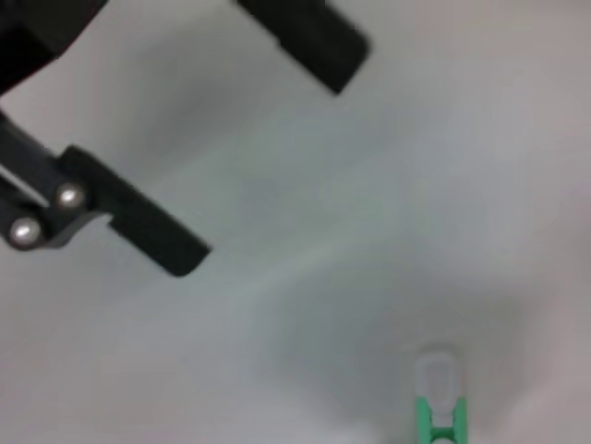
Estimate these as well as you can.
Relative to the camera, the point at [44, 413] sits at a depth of 21 cm.
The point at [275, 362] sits 21 cm from the camera.
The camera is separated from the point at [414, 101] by 21 cm.
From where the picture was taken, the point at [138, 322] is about 21 cm away.
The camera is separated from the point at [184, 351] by 21 cm.
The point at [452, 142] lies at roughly 21 cm from the camera.
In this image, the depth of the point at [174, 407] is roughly 21 cm.
